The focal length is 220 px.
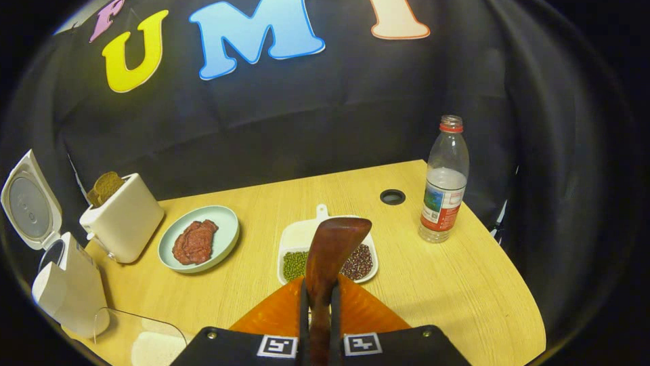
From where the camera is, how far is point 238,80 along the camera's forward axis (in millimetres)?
476

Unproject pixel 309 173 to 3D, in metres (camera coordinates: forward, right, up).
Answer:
(0.629, -0.044, 0.032)

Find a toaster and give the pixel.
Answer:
(122,226)

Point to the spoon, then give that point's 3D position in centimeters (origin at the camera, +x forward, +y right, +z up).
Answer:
(331, 256), at (10.2, 0.3, -4.1)

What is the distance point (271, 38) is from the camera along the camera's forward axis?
0.420m

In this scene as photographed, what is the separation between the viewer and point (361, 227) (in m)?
0.099

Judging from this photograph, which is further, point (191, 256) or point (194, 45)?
point (194, 45)

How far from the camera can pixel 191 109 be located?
0.505 meters

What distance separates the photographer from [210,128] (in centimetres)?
54.1

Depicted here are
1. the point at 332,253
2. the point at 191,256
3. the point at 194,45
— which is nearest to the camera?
the point at 332,253

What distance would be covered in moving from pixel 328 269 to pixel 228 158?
582 millimetres

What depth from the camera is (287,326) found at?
0.249ft

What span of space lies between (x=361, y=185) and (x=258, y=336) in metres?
0.442

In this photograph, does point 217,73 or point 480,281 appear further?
point 217,73

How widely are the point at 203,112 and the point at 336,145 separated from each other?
393 mm

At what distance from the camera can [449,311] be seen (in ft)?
0.635

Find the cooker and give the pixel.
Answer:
(65, 287)

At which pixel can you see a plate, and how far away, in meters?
(224, 236), 0.397 meters

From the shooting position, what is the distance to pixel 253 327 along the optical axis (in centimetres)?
7.2

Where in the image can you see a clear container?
(143, 337)

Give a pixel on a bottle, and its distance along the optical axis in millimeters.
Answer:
(444, 186), 241 millimeters

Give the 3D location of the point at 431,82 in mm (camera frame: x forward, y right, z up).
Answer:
(477, 289, 306)

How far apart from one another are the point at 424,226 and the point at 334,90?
409 millimetres
